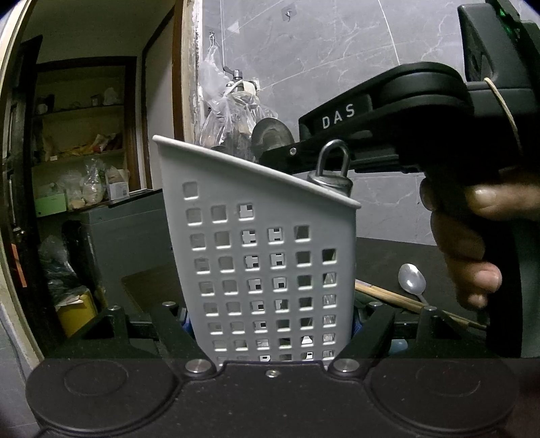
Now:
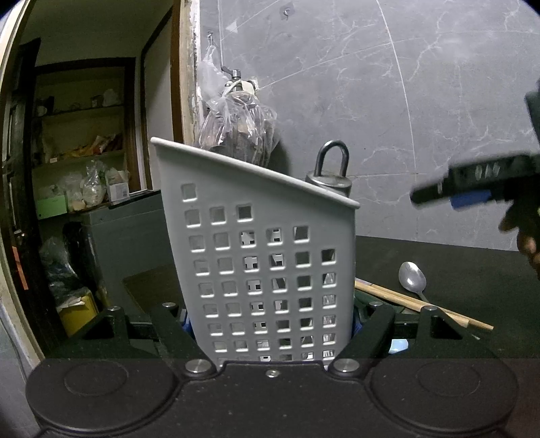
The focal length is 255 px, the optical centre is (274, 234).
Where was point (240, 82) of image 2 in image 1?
[241, 82]
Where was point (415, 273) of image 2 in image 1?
[415, 274]
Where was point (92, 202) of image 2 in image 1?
[92, 201]
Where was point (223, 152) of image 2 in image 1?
[224, 152]
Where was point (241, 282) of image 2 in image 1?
[241, 281]
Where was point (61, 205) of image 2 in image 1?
[61, 203]
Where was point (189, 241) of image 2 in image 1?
[190, 239]
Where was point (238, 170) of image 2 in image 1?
[243, 169]
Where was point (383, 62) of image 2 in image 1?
[384, 64]
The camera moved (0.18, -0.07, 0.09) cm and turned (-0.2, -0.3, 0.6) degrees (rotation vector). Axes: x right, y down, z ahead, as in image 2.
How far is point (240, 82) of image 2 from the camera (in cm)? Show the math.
In image 1: (241, 82)
Lens distortion: too large to triangulate
Estimated depth ≈ 66.2 cm
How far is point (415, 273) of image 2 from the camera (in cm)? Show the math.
In image 1: (415, 274)
Lens distortion: too large to triangulate
Estimated depth ≈ 29.2 cm
